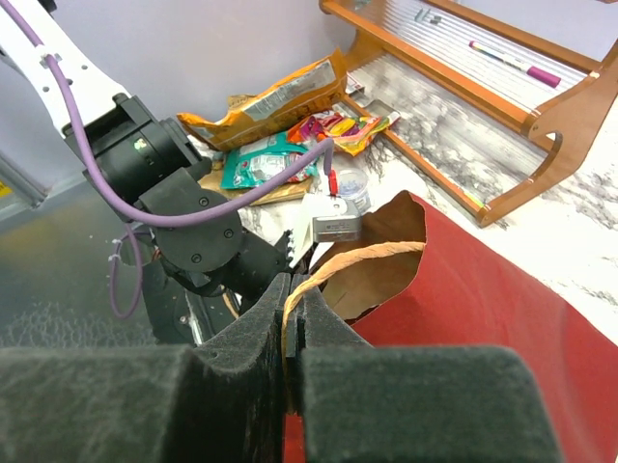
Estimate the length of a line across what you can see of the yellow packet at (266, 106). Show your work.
Real size: about 26.8 cm
Edge pixels: (195, 136), (346, 75)
Size in the image = sqrt((346 - 195)^2 + (136 - 75)^2) = 163 px
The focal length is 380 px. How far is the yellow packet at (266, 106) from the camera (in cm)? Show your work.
Distance = focal length * real size / size in the image = 380 * 26.8 / 163 = 62.5 cm
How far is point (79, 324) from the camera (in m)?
0.575
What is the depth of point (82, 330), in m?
0.568
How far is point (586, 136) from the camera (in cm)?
48.9
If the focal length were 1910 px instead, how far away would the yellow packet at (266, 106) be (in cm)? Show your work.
Distance = focal length * real size / size in the image = 1910 * 26.8 / 163 = 314.0 cm
